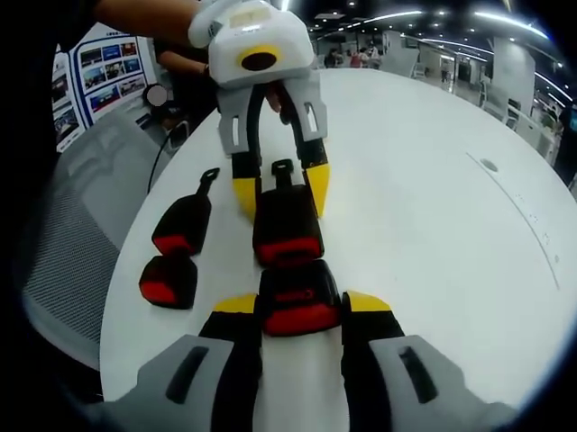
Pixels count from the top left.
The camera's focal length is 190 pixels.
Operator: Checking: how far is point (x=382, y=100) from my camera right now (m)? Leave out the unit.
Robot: 0.450
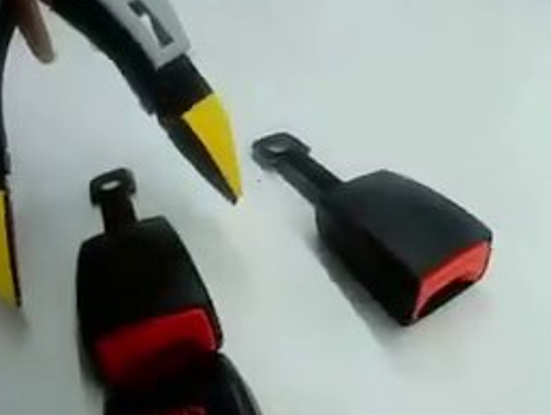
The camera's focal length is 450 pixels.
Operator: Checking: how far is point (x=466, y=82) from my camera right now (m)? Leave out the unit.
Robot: 0.377
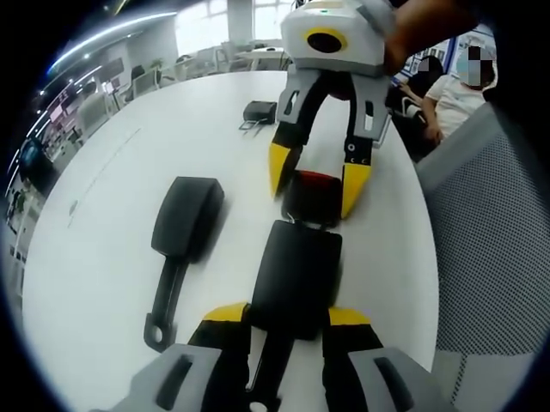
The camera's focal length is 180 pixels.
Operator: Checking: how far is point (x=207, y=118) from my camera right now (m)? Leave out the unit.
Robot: 0.278
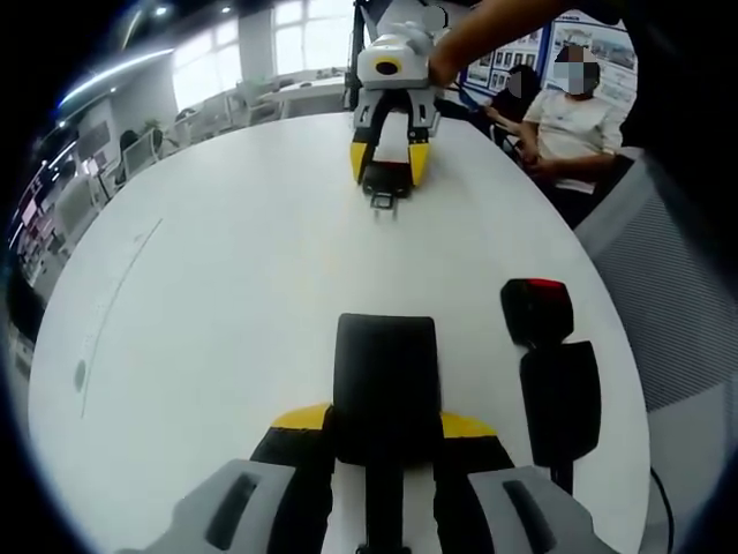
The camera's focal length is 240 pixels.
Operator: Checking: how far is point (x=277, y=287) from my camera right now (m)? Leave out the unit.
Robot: 0.171
